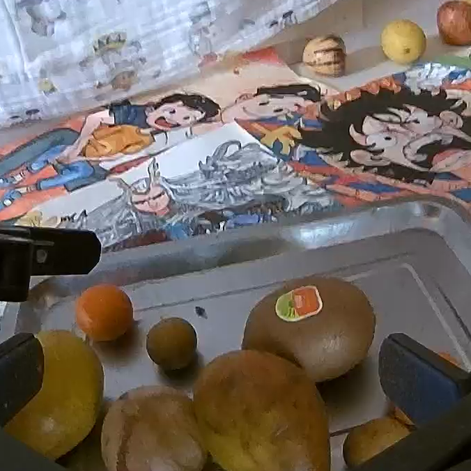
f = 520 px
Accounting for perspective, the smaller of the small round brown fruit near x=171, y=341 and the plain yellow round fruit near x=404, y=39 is the small round brown fruit.
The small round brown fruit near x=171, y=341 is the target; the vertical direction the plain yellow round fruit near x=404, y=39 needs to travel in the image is down.
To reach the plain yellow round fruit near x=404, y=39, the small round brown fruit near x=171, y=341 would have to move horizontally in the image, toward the right.
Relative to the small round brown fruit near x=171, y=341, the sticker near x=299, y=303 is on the right in the image.
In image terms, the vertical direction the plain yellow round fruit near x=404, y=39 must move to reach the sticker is down.
